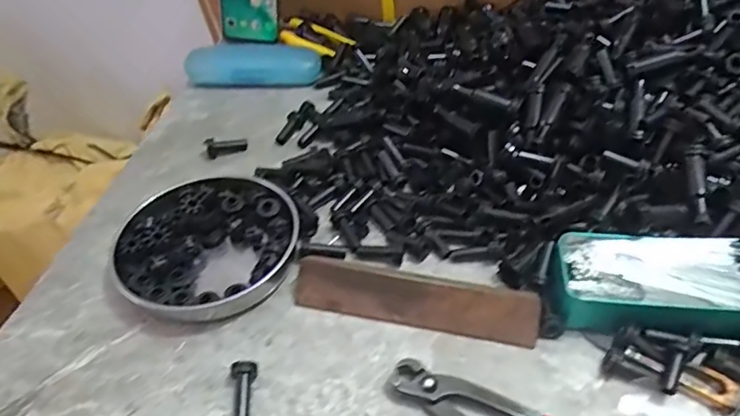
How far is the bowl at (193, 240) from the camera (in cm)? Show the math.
Edges: (111, 250), (297, 249)
Physical size ~ 15.1 cm
Apparent size = sqrt((297 - 111)**2 + (250 - 249)**2) = 186 px
Focal length ~ 540 px
Depth = focal length * physical size / apparent size = 540 * 15.1 / 186 = 43.8 cm
